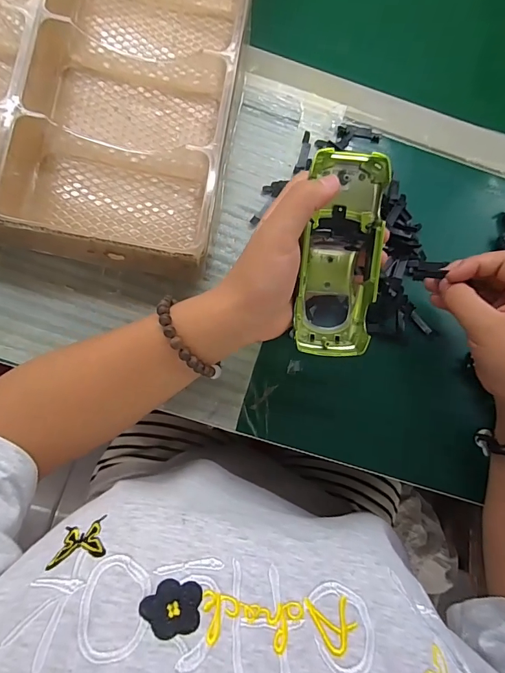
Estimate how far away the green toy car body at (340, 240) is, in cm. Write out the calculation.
Edge pixels: (351, 150), (329, 356)
Actual span ≈ 14.4 cm
Span in pixels = √((351 − 329)² + (356 − 150)²) = 207 px
Focal length ≈ 390 px
Depth = focal length × actual span ÷ span in pixels = 390 × 14.4 ÷ 207 = 27.1 cm
